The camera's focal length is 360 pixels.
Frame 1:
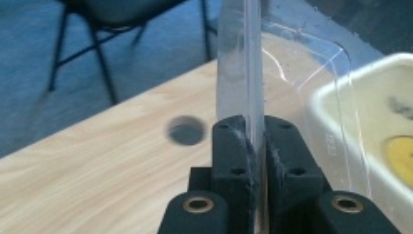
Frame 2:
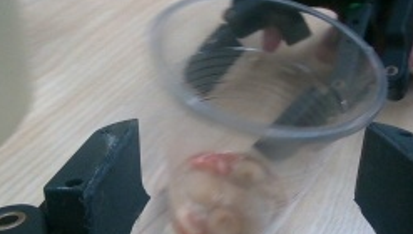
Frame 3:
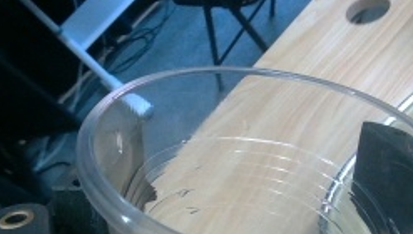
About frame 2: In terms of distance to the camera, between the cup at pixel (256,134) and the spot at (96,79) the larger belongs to the spot at (96,79).
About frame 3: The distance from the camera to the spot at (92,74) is 208.4 cm.
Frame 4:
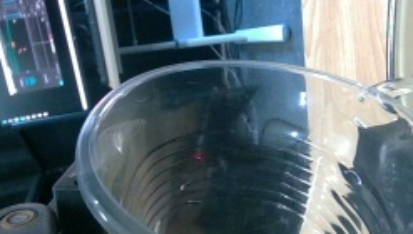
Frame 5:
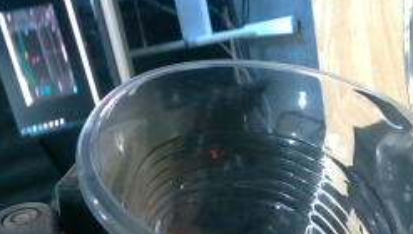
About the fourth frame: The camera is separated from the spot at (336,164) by 12.3 cm.
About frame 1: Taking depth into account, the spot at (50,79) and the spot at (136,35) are 42.7 cm apart.
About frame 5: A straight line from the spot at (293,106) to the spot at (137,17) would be 188.0 cm long.
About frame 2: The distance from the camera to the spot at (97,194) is 7.2 cm.
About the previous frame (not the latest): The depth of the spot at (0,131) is 173.3 cm.
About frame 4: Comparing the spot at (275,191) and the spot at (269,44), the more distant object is the spot at (269,44).
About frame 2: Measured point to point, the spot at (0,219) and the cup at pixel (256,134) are 6.2 cm apart.
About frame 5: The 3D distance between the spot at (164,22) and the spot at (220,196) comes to 188.1 cm.
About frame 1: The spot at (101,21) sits 91.0 cm from the camera.
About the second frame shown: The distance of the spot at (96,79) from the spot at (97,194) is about 17.6 cm.
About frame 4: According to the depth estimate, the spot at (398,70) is 15.8 cm from the camera.
